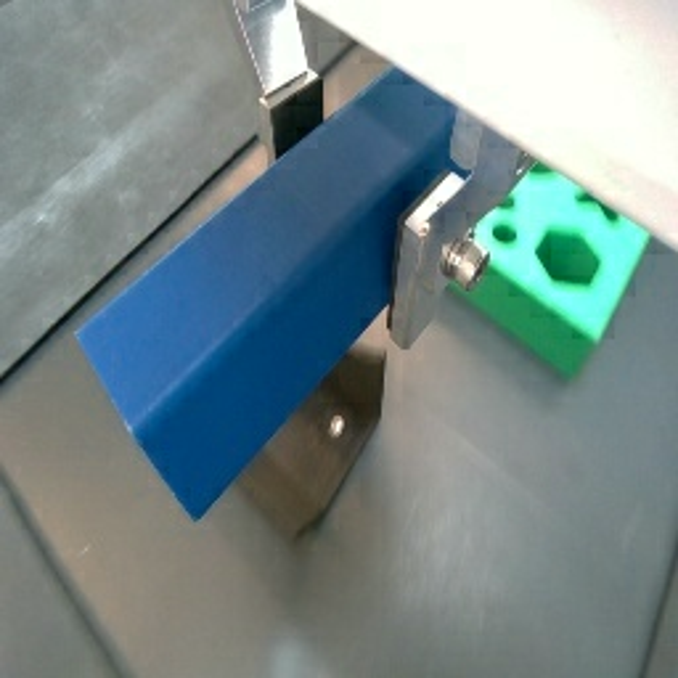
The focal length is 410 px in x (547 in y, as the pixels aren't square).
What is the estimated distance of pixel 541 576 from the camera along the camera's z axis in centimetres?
28.6

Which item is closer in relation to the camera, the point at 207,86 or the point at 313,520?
the point at 313,520

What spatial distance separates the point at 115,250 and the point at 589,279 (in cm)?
45.2

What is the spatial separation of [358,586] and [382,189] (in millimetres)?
242

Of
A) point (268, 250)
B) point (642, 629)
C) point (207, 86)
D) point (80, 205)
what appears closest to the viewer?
point (268, 250)

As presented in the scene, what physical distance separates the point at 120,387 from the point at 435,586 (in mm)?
261

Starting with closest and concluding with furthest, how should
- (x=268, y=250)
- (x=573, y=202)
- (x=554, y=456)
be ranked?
(x=268, y=250), (x=554, y=456), (x=573, y=202)

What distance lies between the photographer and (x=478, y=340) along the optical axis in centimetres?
37.1

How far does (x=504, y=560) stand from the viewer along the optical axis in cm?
29.2

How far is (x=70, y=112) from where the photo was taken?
0.409 meters

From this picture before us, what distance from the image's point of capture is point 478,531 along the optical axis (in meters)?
0.301

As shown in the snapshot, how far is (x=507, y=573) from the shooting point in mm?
288

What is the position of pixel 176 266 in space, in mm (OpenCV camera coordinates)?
(-38, -14, 102)

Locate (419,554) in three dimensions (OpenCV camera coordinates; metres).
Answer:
(0.064, 0.117, 0.297)

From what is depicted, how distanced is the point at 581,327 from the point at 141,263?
412 mm

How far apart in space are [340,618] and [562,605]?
5.95 inches

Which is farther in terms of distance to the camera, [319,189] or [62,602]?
[62,602]

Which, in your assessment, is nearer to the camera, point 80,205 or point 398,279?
point 398,279

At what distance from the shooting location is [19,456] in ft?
1.137

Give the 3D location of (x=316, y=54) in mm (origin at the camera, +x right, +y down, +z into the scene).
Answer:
(-20, -289, 555)

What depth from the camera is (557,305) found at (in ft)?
1.058

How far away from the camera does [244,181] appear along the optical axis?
482 millimetres

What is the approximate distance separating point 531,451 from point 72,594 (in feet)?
1.163
